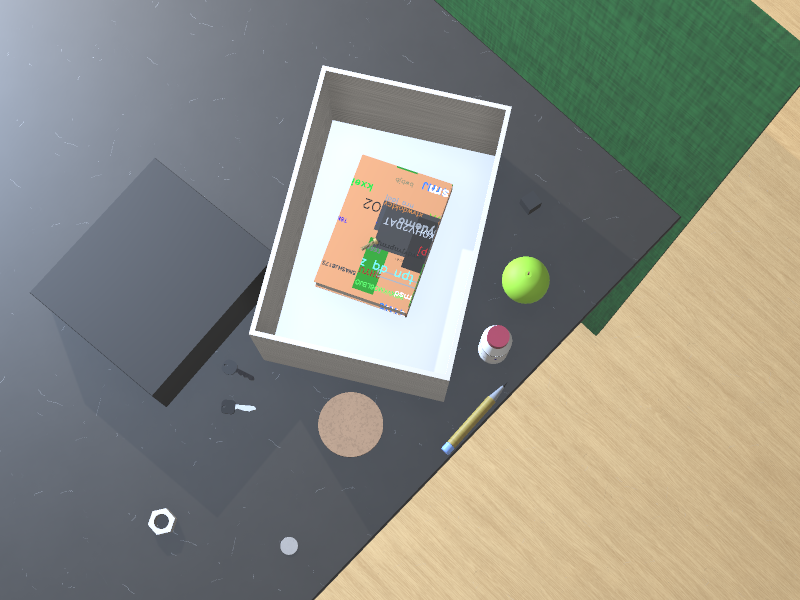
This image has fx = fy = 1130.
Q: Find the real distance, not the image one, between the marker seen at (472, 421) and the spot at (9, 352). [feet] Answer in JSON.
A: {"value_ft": 2.2}
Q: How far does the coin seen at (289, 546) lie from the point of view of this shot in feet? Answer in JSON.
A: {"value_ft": 5.0}
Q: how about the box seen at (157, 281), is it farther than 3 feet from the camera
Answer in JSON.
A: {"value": true}
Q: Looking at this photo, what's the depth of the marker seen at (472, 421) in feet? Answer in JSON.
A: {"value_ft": 5.1}
